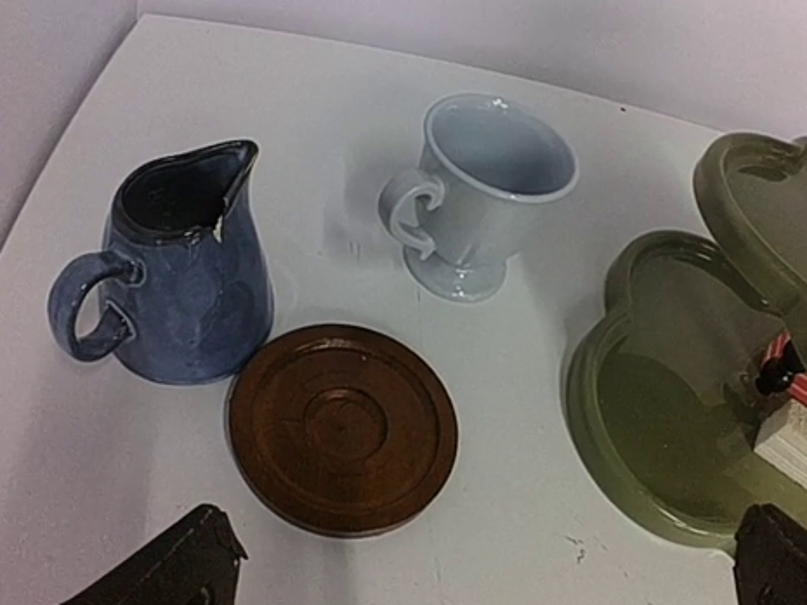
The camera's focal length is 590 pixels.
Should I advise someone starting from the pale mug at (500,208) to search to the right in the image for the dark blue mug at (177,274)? no
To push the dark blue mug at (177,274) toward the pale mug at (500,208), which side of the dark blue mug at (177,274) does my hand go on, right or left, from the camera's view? left
